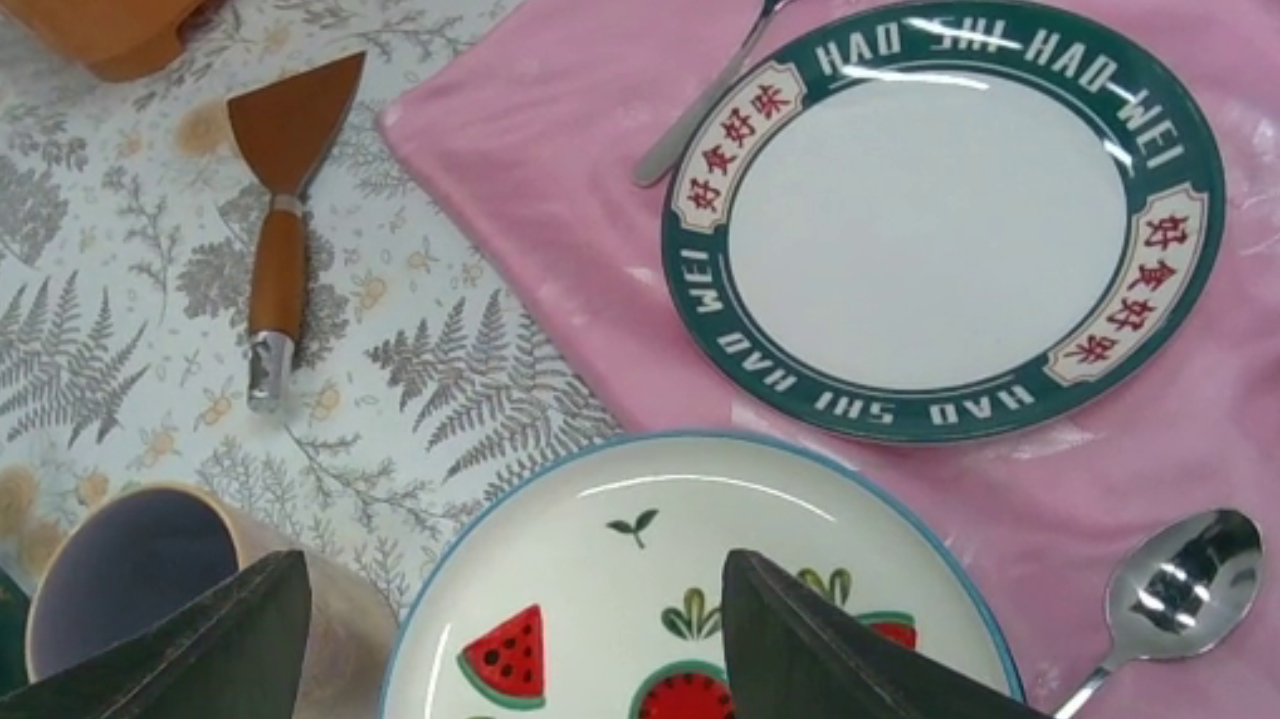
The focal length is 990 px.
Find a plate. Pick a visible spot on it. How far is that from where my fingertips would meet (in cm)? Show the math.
Where the fingertips would meet: pixel (512, 575), depth ≈ 14.9 cm
Plate: pixel (949, 212), depth ≈ 38.7 cm
Forward = object depth - fingertip depth = 38.7 - 14.9 = 23.8 cm
Right of the fingertips ≈ 17.0 cm
Down from the fingertips ≈ -11.2 cm
Total distance = √(forward² + right² + down²) = √(23.8² + 17.0² + (-11.2)²) = 31.3 cm
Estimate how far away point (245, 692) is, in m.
0.12
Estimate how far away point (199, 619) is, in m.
0.11
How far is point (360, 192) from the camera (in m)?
0.51
